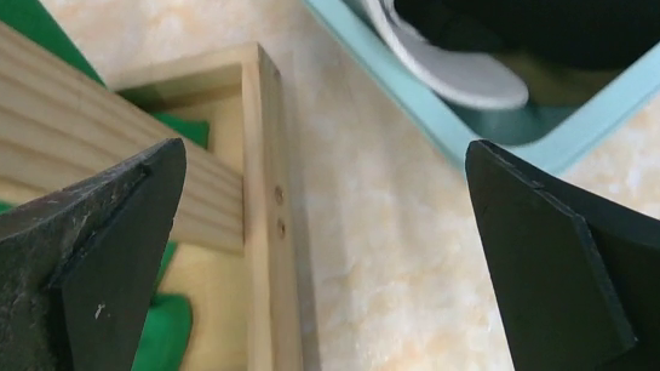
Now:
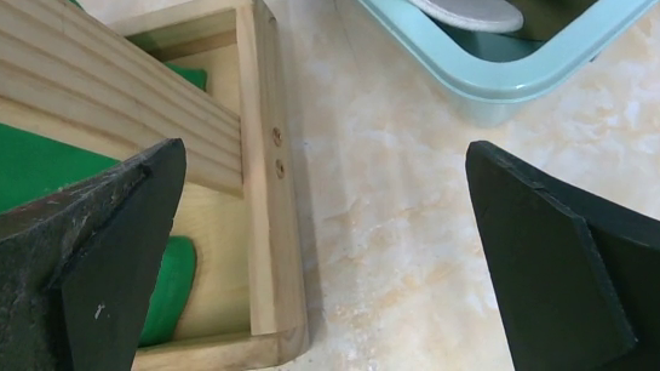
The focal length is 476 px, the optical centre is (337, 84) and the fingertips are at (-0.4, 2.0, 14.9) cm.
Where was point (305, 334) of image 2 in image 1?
out of view
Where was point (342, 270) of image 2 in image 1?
[341, 335]
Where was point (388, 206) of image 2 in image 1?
[389, 269]
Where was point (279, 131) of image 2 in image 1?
[281, 189]
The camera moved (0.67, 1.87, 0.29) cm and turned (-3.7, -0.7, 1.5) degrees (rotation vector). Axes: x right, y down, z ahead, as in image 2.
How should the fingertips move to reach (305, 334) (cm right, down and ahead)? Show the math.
In image 1: out of view, so can't triangulate
Depth: about 27.9 cm
Right of the camera = (x - centre x) * depth / focal length = (305 - 337) * 27.9 / 476 = -1.9 cm
Down from the camera = (y - centre y) * depth / focal length = (334 - 84) * 27.9 / 476 = 14.7 cm
Offset = (right, down, depth) - fingertips = (-1.9, 14.7, 27.9) - (-0.4, 2.0, 14.9) = (-1.5, 12.7, 13.0) cm
Between the fingers? no
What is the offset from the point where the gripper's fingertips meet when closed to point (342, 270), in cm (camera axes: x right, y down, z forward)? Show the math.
In image 1: (341, 335)
Lens distortion: small
With the camera's turn undone = (341, 335) rotated by (3.7, 0.7, -1.5) degrees = (353, 297)
Parallax in y = 297 - 270 = 27 px
Pixels from centre = 297 - 84 = 213 px
Depth = (focal length * move down - pixels from centre * move ahead) / parallax = (476 * 1.87 - 213 * 0.29) / 27 = (890.12 - 61.77) / 27 = 828.35 / 27 = 30.7 cm
Right of the camera = (x - centre x) * depth / focal length = (342 - 337) * 30.7 / 476 = 0.3 cm
Down from the camera = (y - centre y) * depth / focal length = (270 - 84) * 30.7 / 476 = 12.0 cm
Offset = (right, down, depth) - fingertips = (0.3, 12.0, 30.7) - (-0.4, 2.0, 14.9) = (0.7, 10.0, 15.8) cm
Between the fingers? no
